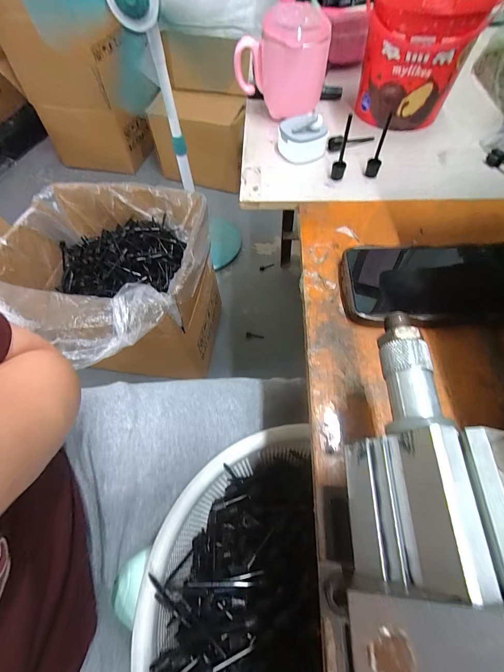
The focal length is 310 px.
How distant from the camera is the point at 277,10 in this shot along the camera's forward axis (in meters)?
0.352

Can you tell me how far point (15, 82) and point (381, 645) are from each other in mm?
2110

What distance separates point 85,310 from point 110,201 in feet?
1.319

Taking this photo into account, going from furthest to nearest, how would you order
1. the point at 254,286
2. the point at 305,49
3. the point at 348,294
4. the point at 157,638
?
the point at 254,286
the point at 305,49
the point at 157,638
the point at 348,294

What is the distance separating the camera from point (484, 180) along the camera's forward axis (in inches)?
13.70

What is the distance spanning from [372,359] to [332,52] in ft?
1.629

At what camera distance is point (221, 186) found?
155.0 cm

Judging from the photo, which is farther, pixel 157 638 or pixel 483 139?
pixel 483 139

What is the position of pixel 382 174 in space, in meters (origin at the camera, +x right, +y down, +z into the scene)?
(0.147, -0.182, 0.344)

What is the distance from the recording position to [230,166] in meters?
1.425

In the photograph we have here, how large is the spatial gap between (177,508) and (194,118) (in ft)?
4.695

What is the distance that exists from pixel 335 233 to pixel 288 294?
0.867 m

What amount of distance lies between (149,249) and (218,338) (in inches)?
15.60

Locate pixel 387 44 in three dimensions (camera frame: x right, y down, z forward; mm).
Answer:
(146, -314, 329)

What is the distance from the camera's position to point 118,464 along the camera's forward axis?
320mm

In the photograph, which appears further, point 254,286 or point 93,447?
point 254,286

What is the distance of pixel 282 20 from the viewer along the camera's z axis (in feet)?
1.106

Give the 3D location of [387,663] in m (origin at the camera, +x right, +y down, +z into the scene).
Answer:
(0.037, 0.090, 0.084)

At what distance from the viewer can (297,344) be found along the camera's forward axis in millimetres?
1056

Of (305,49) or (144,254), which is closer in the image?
(305,49)

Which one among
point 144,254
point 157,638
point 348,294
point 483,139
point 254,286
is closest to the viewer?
point 348,294

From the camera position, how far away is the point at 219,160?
141.7 centimetres

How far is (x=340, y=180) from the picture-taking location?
1.140 feet
